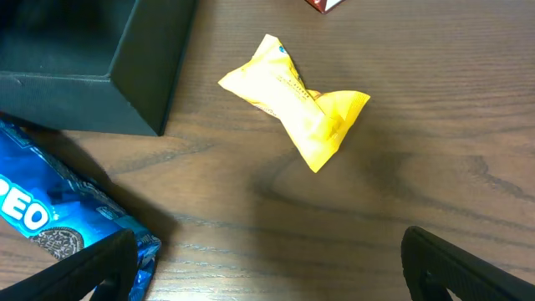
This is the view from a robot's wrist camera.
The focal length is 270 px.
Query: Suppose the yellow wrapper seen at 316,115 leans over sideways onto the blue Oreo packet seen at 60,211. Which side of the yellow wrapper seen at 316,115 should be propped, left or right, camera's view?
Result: Left.
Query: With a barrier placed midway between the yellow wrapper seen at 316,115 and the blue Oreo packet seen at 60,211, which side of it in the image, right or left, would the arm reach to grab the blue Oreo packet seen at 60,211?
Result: Left.
